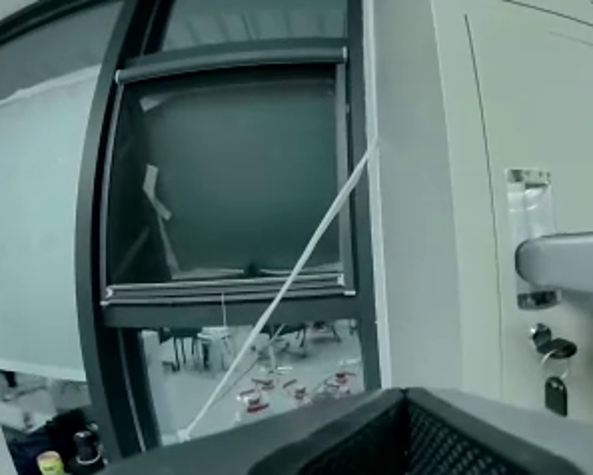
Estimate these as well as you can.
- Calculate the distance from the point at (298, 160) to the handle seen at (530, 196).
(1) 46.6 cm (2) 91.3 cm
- (2)
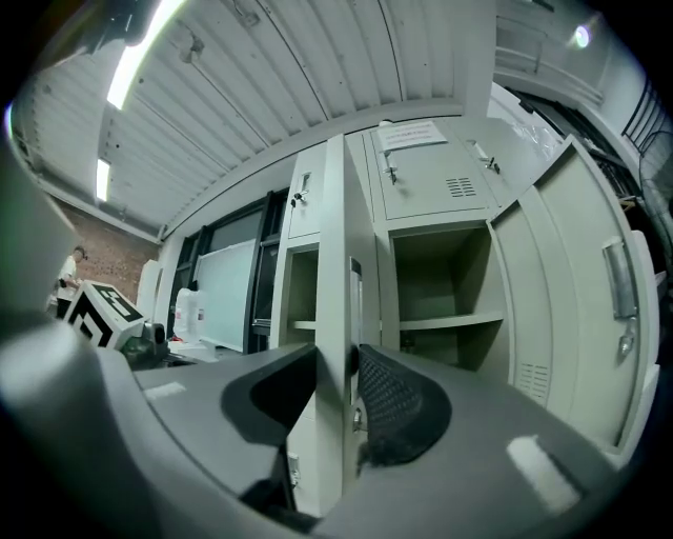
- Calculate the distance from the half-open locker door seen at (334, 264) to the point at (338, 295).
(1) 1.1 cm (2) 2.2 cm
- (2)
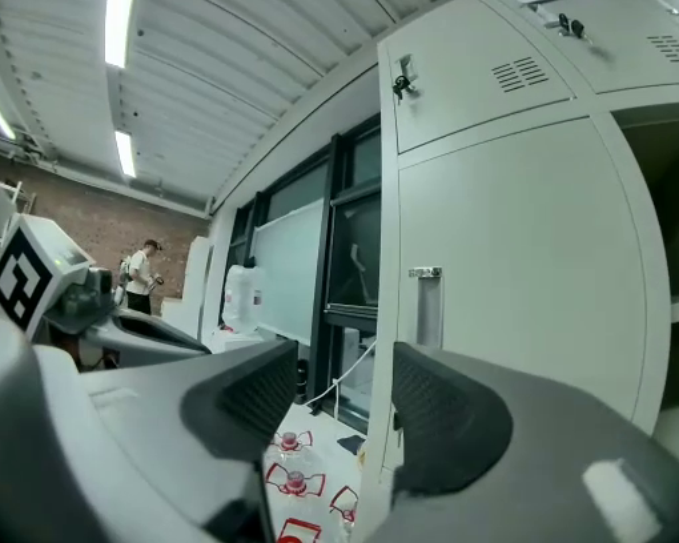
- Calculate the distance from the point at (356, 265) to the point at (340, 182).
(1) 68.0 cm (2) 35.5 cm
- (1)
